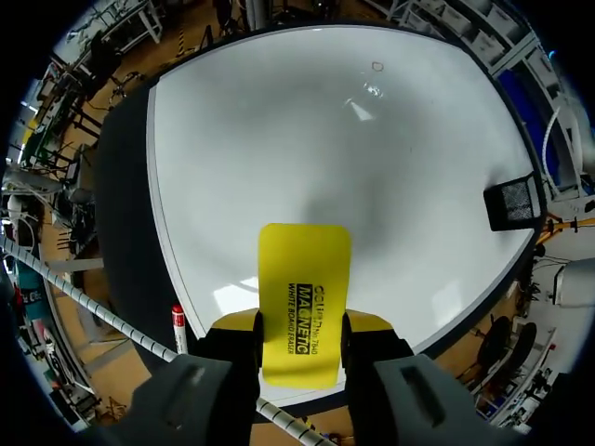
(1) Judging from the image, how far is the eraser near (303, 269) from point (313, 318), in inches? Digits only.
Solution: 1.0
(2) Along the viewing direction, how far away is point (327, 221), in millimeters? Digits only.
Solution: 207
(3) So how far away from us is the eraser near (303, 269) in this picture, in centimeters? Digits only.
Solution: 9.5
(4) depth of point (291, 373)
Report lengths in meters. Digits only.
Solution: 0.091
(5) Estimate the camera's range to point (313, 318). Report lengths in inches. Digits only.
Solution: 3.7
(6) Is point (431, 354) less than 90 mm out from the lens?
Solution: no
